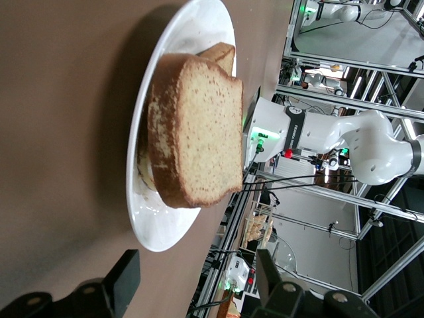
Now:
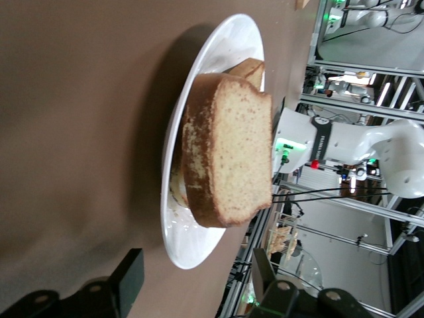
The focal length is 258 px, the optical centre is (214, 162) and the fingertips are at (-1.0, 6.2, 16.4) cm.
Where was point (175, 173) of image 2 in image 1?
[144, 156]
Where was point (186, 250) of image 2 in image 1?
[156, 233]
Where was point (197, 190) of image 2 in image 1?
[162, 169]
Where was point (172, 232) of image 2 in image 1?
[141, 214]
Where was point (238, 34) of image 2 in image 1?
[206, 15]
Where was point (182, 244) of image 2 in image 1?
[152, 228]
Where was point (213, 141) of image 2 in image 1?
[179, 120]
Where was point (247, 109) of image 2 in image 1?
[216, 92]
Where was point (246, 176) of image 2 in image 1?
[214, 158]
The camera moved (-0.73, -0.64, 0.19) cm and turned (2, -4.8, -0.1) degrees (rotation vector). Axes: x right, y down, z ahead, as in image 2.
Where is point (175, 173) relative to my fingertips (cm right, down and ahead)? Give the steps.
In image 1: (144, 156)
Lens distortion: small, but there's too little parallax to triangulate reliably
Depth: about 16.1 cm
Right of the camera = (x - centre x) * depth / focal length = (175 - 214) * 16.1 / 258 = -2.4 cm
Down from the camera = (y - centre y) * depth / focal length = (173 - 162) * 16.1 / 258 = 0.7 cm
Offset = (right, down, depth) - fingertips = (-2.4, 0.7, 16.1) - (-1.0, 6.2, 16.4) = (-1.4, -5.5, -0.3) cm
Would closing now pinch that exact spot? no
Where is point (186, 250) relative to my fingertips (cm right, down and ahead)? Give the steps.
In image 1: (156, 233)
Lens distortion: small
With the camera's turn undone = (156, 233) rotated by (-2, 4.8, 0.1) degrees = (178, 242)
Shift in x = 178 - 186 = -8 px, too small to triangulate
Depth: about 21.9 cm
Right of the camera = (x - centre x) * depth / focal length = (186 - 214) * 21.9 / 258 = -2.4 cm
Down from the camera = (y - centre y) * depth / focal length = (250 - 162) * 21.9 / 258 = 7.5 cm
Offset = (right, down, depth) - fingertips = (-2.4, 7.5, 21.9) - (-1.0, 6.2, 16.4) = (-1.4, 1.3, 5.5) cm
Would closing now pinch that exact spot? no
